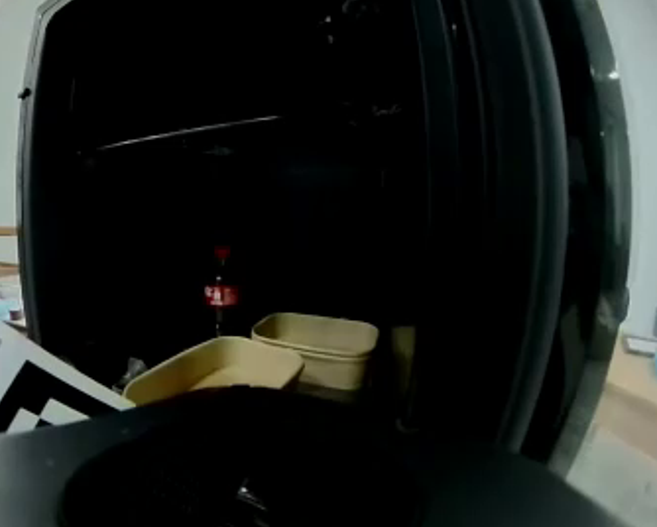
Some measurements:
Operator: How far off is the container seen at 213,370 from whoever took this picture? Tell me briefly.
Robot: About 31.9 centimeters from the camera.
Operator: How far off is the surface at 238,343 from whoever took this picture? Tell me briefly.
Robot: About 33.8 centimeters from the camera.
Operator: How far off is the surface at 69,415 from whoever took this picture? Tell me briefly.
Robot: About 7.9 centimeters from the camera.
Operator: How far off is the surface at 447,87 from whoever took this picture? Tell me briefly.
Robot: About 11.5 centimeters from the camera.
Operator: How far off is the surface at 18,56 from whoever took this picture? Tell me briefly.
Robot: About 69.3 centimeters from the camera.
Operator: How far off is the surface at 178,380 from whoever took this picture? Tell me briefly.
Robot: About 26.5 centimeters from the camera.
Operator: I want the one farther from the camera, the surface at 32,223 or the surface at 213,305. Tell me briefly.
Robot: The surface at 213,305 is further.
Operator: Measure the straight-line distance from the surface at 178,380 to the container seen at 213,370. Tell me briefly.
Robot: That's roughly 5.8 centimeters.
